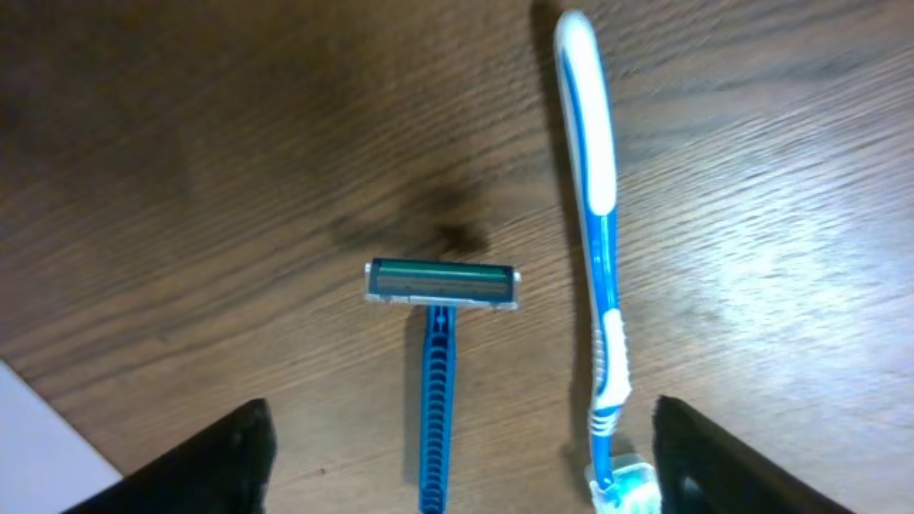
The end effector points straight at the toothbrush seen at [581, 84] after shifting 0.03 metres right and 0.06 metres up.
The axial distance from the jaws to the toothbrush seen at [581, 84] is 0.04 metres.
